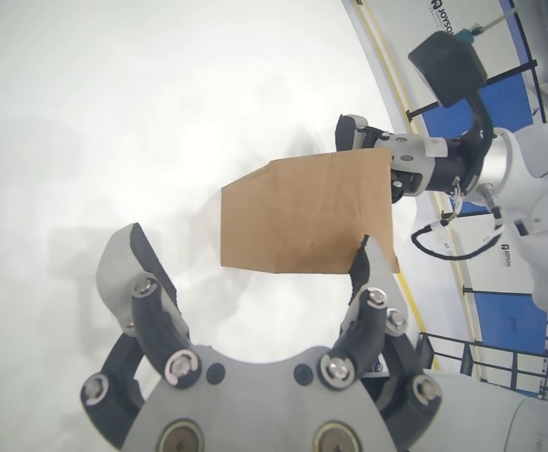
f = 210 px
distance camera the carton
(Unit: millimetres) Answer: 126
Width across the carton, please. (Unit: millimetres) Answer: 74
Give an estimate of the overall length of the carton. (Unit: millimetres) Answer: 135
